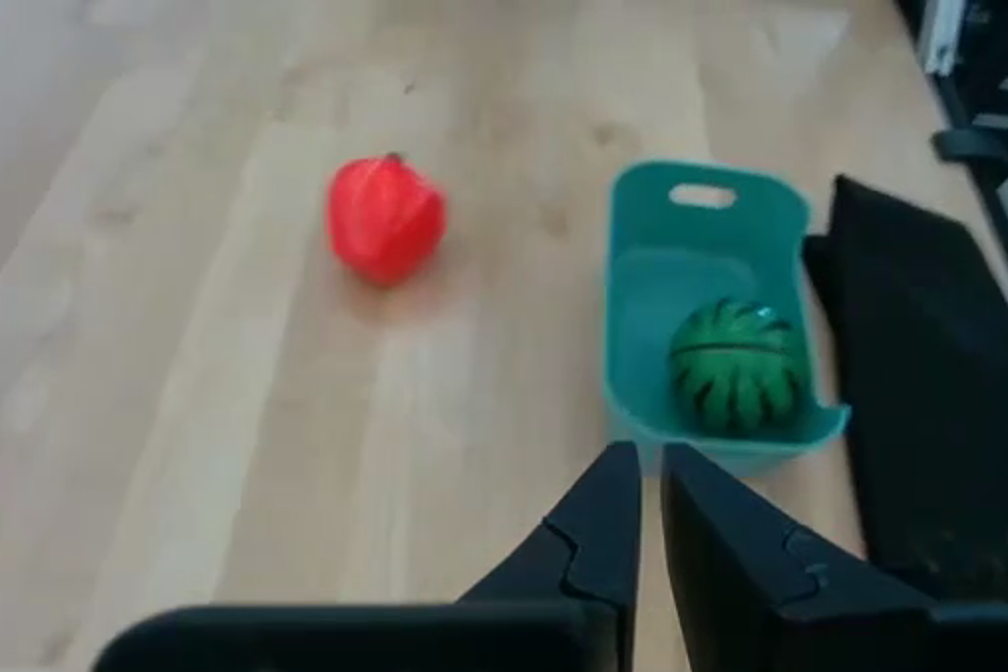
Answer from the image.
> Imagine looking back at the camera from the far side of the scene. Would the dark green striped ball be on your left or right compared to the red fruit at <384, 207>?
left
> Using screen coordinates where y increases downward, is the dy needed to move a cursor from the dark green striped ball to the red fruit at <384, 207> positive or negative?
negative
> Using pixel coordinates with the origin at the top-left corner, does the red fruit at <384, 207> have a smaller x value than the dark green striped ball?
yes
> Which side of centre, right or left, is the only one the teal tupperware is present in?
right
> If the goal is to get the teal tupperware nearer the photo's vertical midline, should I tap its left or right side?
right
